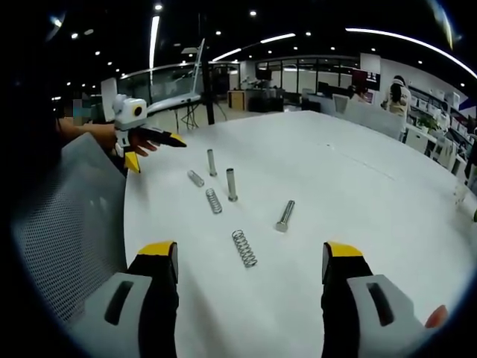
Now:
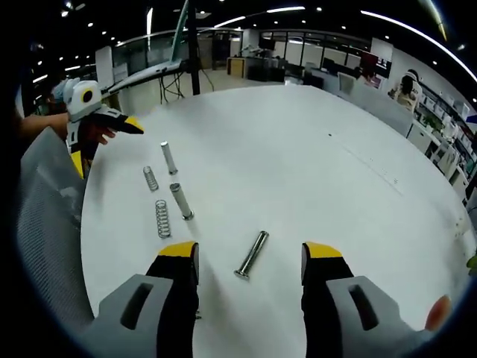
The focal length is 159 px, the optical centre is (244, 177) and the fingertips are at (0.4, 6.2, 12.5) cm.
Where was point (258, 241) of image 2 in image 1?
[289, 205]
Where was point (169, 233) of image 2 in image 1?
[220, 210]
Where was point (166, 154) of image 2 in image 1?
[210, 157]
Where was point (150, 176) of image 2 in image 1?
[195, 177]
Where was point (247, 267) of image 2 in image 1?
[284, 220]
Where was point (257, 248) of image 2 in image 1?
[288, 209]
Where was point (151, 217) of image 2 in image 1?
[202, 202]
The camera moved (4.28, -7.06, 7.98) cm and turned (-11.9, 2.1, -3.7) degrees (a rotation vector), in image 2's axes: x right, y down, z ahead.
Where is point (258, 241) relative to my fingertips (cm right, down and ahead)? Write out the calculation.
Same point in image 1: (289, 205)
Lens distortion: small
Without the rotation = (289, 205) rotated by (11.9, -2.1, 3.7) degrees = (281, 174)
Shift in y = 174 - 241 = -67 px
Pixels from centre = 174 - 177 = -3 px
Depth = (focal length * move down - pixels from centre * move ahead) / shift = (159 * (-7.06) - (-3) * 7.98) / (-67) = (-1122.54 - (-23.94)) / (-67) = -1098.6 / (-67) = 16.4 cm
Right of the camera ≈ 1.6 cm
Down from the camera ≈ 7.1 cm
From the fingertips = (right, down, depth) - fingertips = (1.6, 7.1, 16.4) - (0.4, 6.2, 12.5) = (1.2, 0.9, 3.9) cm
Between the fingers? no
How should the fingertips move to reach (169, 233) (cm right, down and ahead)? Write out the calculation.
Same point in image 1: (220, 210)
Lens distortion: too large to triangulate
Estimated depth ≈ 16.9 cm
Right of the camera ≈ -9.1 cm
Down from the camera ≈ 6.9 cm
From the fingertips = (right, down, depth) - fingertips = (-9.1, 6.9, 16.9) - (0.4, 6.2, 12.5) = (-9.5, 0.7, 4.4) cm
Between the fingers? no
